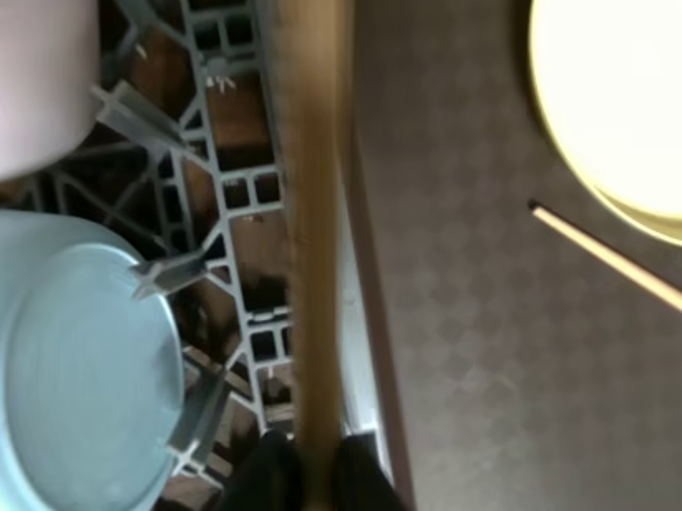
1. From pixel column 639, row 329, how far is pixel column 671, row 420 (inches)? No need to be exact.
2
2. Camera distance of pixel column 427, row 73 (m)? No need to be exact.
0.25
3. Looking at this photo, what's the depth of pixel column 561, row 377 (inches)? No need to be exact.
10
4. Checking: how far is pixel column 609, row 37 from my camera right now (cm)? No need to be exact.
25
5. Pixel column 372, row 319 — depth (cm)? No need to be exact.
25
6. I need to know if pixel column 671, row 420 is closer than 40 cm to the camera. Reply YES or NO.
YES
